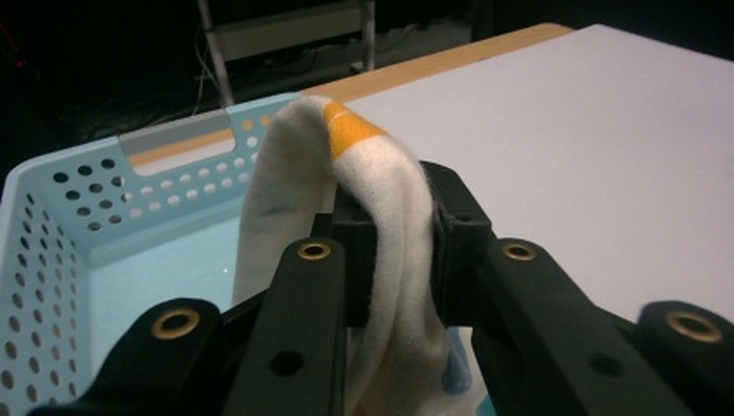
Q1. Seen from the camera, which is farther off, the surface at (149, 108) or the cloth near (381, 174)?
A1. The surface at (149, 108) is further.

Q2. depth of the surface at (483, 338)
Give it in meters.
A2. Looks like 0.080 m.

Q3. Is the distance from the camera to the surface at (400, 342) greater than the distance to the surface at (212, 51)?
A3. nope

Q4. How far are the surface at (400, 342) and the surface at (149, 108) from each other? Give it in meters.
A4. approx 2.133 m

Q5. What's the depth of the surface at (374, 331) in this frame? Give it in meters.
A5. The surface at (374, 331) sits about 0.086 m away.

